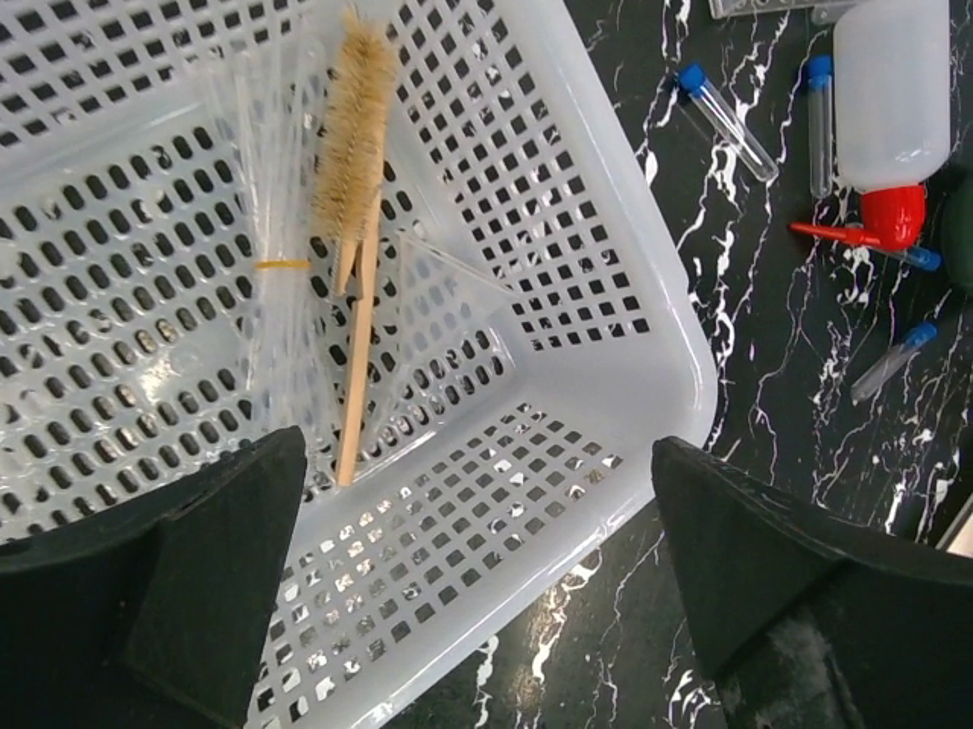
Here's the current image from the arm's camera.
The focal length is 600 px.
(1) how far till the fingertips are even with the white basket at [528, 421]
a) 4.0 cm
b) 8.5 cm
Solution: b)
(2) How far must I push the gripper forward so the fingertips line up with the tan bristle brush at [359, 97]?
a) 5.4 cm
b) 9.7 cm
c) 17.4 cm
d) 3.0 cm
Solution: c)
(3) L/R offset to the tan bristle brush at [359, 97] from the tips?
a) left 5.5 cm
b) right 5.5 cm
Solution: a)
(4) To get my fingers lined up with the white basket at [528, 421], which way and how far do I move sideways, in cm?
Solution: Right 2.0 cm
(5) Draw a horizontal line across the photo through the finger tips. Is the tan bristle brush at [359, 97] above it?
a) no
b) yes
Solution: b)
